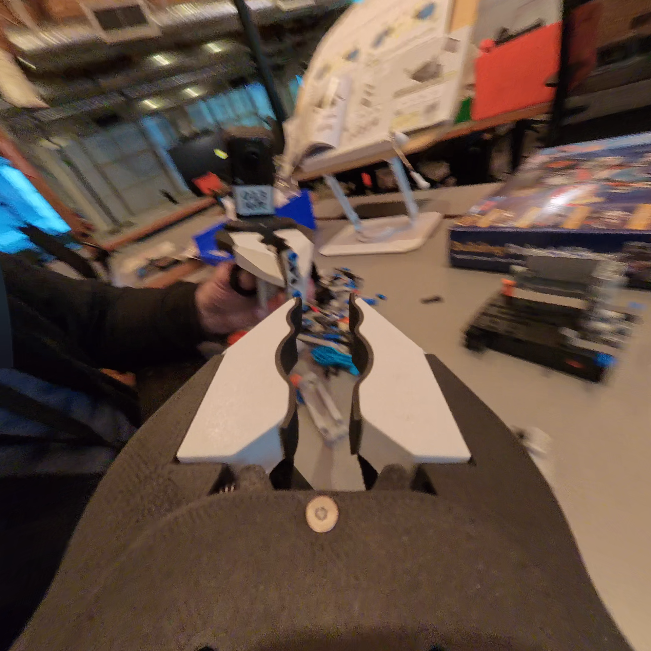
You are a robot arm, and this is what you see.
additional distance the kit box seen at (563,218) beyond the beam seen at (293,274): 0.110 metres
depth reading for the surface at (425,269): 0.417 metres
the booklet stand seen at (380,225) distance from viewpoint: 0.594 metres
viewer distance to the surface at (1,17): 3.117 metres
